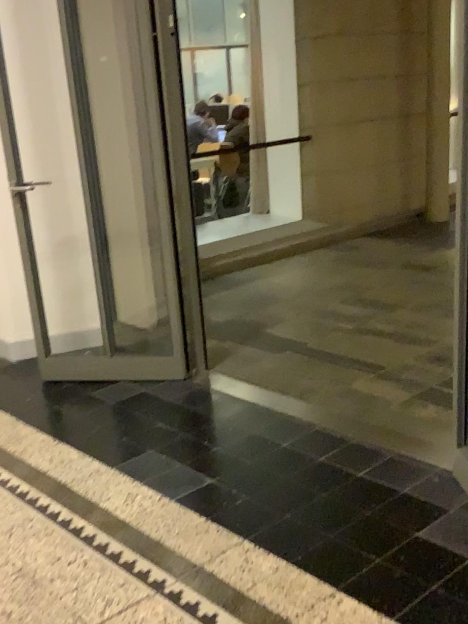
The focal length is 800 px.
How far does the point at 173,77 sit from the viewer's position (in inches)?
157

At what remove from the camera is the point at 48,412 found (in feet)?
12.7

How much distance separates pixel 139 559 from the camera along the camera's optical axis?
8.59 feet

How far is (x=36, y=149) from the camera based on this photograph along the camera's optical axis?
4.51 metres

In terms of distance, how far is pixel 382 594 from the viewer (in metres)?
2.35

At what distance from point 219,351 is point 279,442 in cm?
124

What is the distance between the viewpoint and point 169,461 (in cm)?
330

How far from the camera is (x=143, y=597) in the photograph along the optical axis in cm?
241

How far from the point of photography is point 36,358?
4.46 metres

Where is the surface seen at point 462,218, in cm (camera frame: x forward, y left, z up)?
(269, -76, 31)

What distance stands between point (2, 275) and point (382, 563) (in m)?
2.97

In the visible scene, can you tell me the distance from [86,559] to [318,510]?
2.70 feet

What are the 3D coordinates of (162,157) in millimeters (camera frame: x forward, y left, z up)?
(4103, 365, 786)

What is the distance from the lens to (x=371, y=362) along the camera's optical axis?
4236 mm

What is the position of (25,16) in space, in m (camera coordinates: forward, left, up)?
(4.31, 1.11, 1.57)
